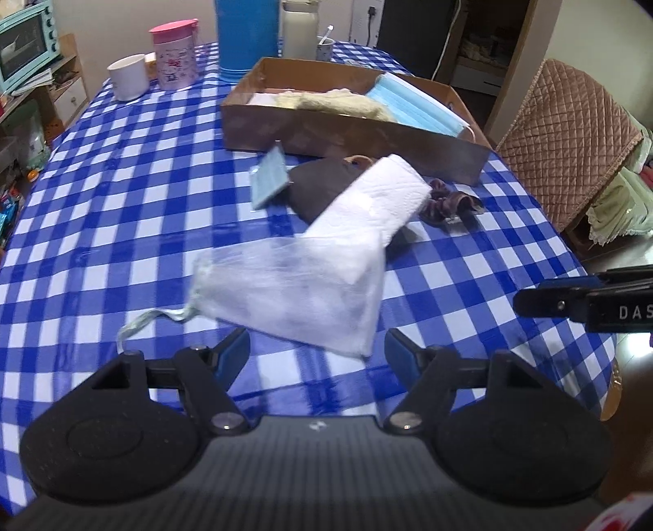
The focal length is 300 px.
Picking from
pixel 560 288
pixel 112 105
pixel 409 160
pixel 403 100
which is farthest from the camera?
pixel 112 105

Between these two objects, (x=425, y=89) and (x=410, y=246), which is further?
(x=425, y=89)

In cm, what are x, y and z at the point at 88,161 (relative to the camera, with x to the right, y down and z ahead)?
(-34.4, -14.7, 34.6)

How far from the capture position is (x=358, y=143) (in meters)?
0.34

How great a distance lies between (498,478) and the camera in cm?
3.7

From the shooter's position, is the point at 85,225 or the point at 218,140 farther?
the point at 218,140

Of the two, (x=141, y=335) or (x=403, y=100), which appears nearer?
(x=141, y=335)

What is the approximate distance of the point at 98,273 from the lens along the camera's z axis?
0.800 ft

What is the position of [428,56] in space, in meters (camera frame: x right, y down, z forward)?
(0.417, -0.757, 0.897)

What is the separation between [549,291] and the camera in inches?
5.71

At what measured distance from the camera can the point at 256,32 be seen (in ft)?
1.45

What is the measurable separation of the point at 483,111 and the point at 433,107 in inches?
106.79

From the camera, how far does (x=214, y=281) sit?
8.46 inches

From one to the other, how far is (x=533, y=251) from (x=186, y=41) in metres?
0.67

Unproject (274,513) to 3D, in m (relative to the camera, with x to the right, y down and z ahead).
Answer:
(-0.007, 0.041, 0.036)

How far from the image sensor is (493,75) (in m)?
2.53

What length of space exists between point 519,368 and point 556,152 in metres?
1.00

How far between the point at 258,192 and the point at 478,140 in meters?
0.29

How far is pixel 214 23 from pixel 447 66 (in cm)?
230.1

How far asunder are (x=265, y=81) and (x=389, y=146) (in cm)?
28.8

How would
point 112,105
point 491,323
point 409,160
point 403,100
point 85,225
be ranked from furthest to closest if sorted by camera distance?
1. point 112,105
2. point 403,100
3. point 409,160
4. point 85,225
5. point 491,323

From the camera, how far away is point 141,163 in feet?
1.13

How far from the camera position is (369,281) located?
0.23 m
